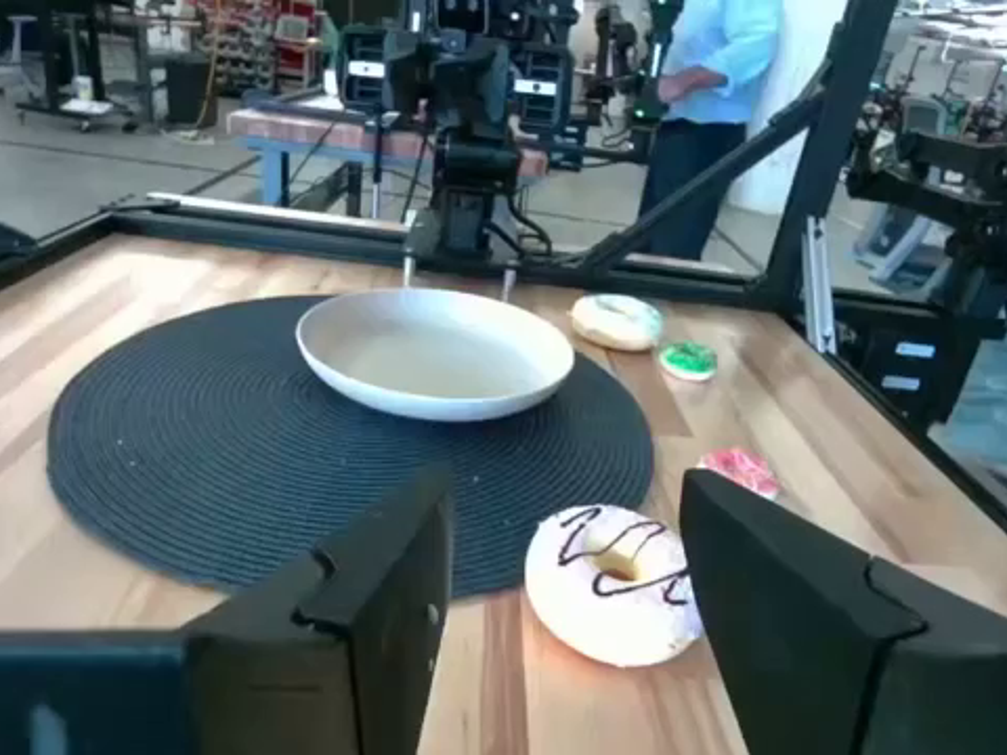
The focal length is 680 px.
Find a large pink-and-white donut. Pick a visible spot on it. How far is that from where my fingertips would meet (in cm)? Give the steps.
Where the fingertips would meet: pixel (583, 503), depth: about 11.0 cm
Large pink-and-white donut: pixel (619, 581), depth: about 31.5 cm
Forward = object depth - fingertip depth = 31.5 - 11.0 = 20.5 cm
Right of the fingertips: about 3.6 cm
Down from the fingertips: about 7.2 cm
Straight-line distance = sqrt(forward^2 + right^2 + down^2) = sqrt(20.5^2 + 3.6^2 + 7.2^2) = 22.0 cm
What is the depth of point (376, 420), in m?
0.470
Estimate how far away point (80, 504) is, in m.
0.352
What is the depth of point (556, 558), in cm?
32.3
